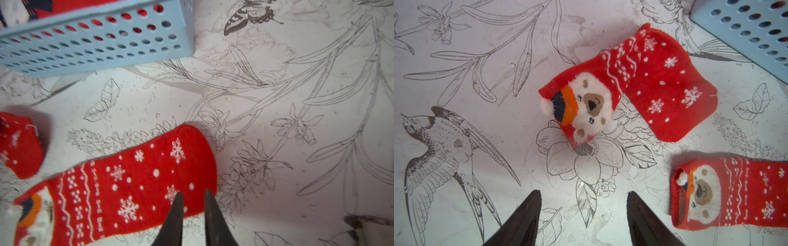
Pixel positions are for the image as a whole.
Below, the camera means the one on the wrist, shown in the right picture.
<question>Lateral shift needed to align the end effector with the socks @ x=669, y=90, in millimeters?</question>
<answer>95 millimeters right</answer>
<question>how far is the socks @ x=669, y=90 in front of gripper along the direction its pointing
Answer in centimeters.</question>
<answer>9.0 centimeters</answer>
